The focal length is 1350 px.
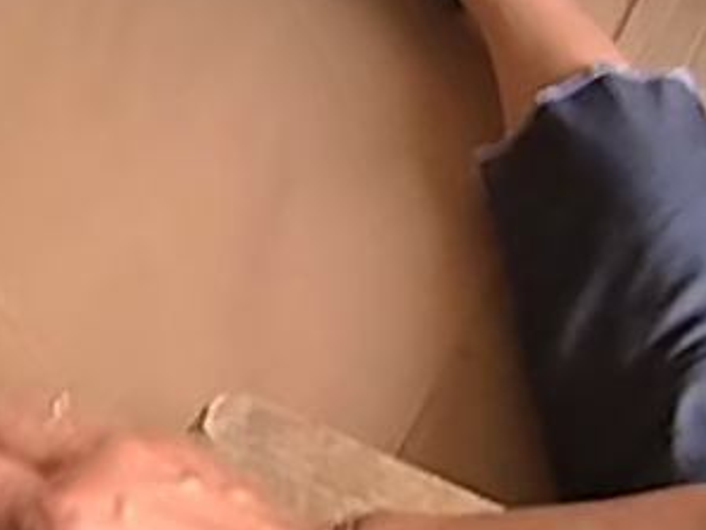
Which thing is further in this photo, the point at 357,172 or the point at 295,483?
the point at 357,172

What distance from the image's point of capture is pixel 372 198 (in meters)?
0.789

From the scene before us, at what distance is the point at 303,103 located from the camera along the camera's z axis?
0.821m

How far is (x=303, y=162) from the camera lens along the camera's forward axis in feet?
2.652

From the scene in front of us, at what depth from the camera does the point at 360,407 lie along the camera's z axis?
727 millimetres

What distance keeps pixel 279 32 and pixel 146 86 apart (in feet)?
0.286

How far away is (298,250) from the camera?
2.584 feet

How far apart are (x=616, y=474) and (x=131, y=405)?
27.6cm

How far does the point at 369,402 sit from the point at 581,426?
0.133 meters

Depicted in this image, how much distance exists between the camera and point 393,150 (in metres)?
0.798

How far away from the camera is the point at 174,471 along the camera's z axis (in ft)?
1.239

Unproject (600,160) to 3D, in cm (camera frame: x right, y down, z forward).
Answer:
(12.6, -5.3, 68.0)

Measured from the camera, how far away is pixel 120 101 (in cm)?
84.1

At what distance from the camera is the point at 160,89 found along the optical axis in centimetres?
84.1

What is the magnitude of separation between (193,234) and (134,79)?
11.3 cm

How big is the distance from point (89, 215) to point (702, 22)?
37.9 centimetres

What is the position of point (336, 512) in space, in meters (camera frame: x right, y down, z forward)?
(-0.007, 0.109, 0.607)

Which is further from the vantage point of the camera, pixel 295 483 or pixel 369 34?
pixel 369 34

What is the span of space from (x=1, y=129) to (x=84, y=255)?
10.3 cm

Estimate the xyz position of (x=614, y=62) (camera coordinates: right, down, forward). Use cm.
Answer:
(13.8, -10.7, 70.5)
